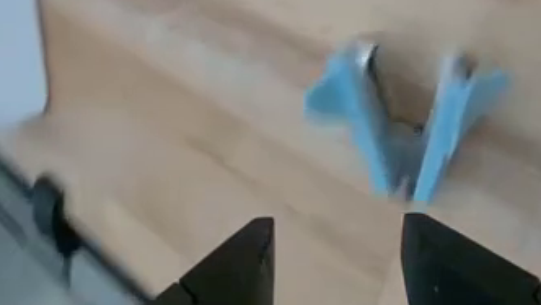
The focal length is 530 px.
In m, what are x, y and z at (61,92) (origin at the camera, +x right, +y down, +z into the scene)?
(-0.129, -0.037, 0.328)

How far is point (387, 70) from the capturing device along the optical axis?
178mm

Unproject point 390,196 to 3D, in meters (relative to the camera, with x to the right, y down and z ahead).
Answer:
(0.044, 0.016, 0.191)

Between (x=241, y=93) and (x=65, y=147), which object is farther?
(x=65, y=147)

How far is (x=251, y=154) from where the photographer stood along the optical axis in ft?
0.764

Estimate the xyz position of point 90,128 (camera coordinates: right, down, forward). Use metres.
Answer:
(-0.107, -0.015, 0.318)

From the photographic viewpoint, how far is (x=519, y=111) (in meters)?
0.153

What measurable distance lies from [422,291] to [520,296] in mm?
24

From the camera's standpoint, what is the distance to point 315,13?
0.624 ft

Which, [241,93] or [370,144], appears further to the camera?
[241,93]

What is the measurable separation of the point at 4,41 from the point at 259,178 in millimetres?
167

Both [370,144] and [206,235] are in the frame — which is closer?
[370,144]

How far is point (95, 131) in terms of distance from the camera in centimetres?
31.5

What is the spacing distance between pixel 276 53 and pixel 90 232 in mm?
213

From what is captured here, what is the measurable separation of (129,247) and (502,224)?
230 mm

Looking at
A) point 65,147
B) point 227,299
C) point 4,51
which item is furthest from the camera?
point 65,147

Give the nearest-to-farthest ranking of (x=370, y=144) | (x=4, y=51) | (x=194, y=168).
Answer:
(x=370, y=144), (x=194, y=168), (x=4, y=51)

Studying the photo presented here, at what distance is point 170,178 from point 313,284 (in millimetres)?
96

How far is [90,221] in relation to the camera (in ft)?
1.152

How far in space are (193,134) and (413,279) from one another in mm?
174

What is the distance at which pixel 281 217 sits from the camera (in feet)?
0.761

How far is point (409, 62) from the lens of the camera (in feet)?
0.561

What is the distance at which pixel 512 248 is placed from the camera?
166 millimetres
